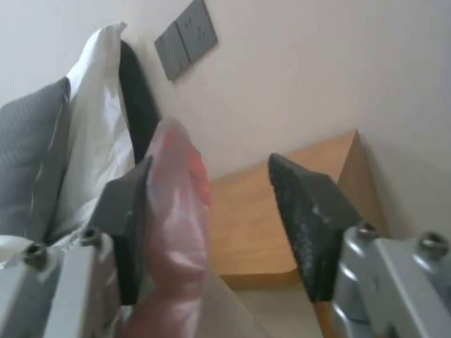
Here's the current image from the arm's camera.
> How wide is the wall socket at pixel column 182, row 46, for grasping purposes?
10.4 centimetres
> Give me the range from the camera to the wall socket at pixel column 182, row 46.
69.0 centimetres
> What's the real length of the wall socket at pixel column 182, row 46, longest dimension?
17.1 centimetres
